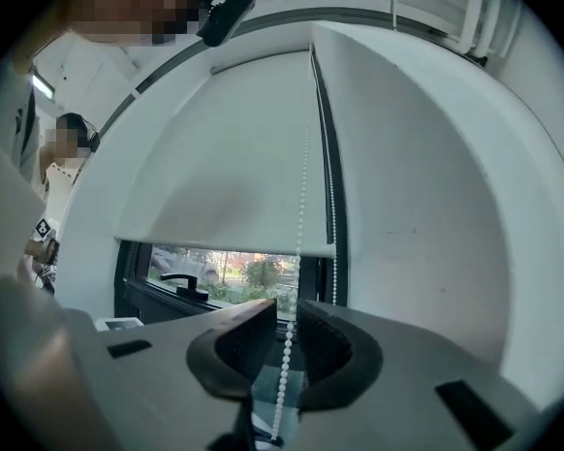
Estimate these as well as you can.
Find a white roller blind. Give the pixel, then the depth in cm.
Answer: [220, 178], 31.9 cm
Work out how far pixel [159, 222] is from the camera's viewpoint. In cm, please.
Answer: Approximately 32.0 cm.
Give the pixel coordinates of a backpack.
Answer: I can't see the backpack here.
